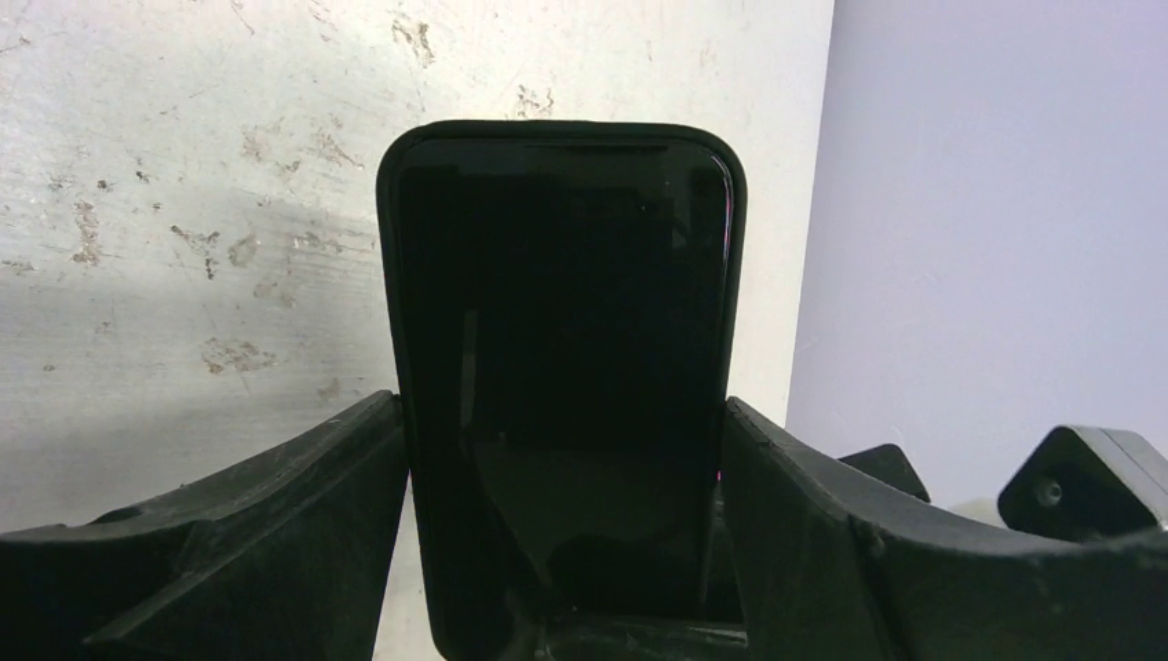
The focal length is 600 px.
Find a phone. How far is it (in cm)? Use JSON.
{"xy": [561, 223], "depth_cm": 11.9}
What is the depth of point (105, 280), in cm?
15.3
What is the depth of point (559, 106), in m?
0.300
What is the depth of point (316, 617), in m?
0.095
